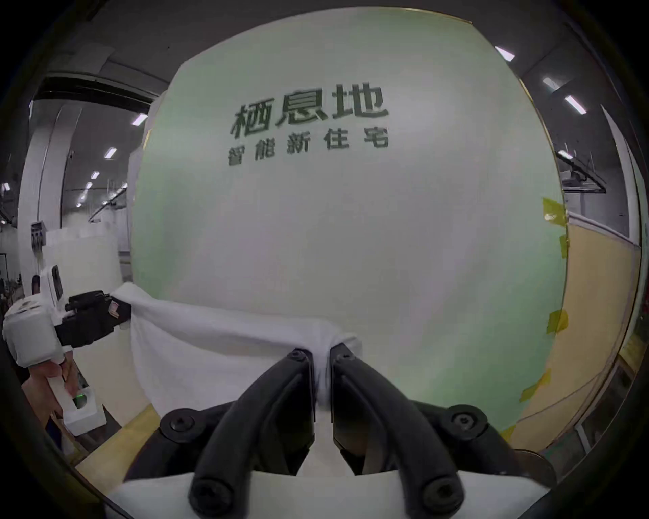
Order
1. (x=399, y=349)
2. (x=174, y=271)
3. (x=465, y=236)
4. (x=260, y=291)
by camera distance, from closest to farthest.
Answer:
(x=465, y=236) → (x=399, y=349) → (x=260, y=291) → (x=174, y=271)

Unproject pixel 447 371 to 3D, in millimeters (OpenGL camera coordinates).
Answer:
(212, -193, -253)

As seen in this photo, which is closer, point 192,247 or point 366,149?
point 366,149

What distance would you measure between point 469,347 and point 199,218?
55.8cm

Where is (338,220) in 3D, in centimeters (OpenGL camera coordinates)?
(2.0, 5.8, -28.0)

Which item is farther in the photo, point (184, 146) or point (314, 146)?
point (184, 146)

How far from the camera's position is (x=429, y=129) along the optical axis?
0.242 m

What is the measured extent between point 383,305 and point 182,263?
40.6cm

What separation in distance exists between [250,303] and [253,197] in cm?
18.5

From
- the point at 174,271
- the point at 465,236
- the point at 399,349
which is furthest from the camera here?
the point at 174,271

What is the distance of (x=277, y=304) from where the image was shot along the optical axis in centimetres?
30.5

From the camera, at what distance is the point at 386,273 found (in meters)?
0.269

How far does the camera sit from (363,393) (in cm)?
5.9

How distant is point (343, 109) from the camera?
10.57 inches

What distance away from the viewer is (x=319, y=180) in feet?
0.927

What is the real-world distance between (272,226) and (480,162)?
1.225 ft

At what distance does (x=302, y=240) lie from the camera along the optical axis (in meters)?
0.292

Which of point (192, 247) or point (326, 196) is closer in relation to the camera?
point (326, 196)

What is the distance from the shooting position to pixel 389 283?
26.9 cm

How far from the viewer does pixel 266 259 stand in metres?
0.305

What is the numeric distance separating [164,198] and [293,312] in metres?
0.421

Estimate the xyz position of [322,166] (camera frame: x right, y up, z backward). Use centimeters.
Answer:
(-0.4, 14.7, -28.1)

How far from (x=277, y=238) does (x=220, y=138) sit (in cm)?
26.7
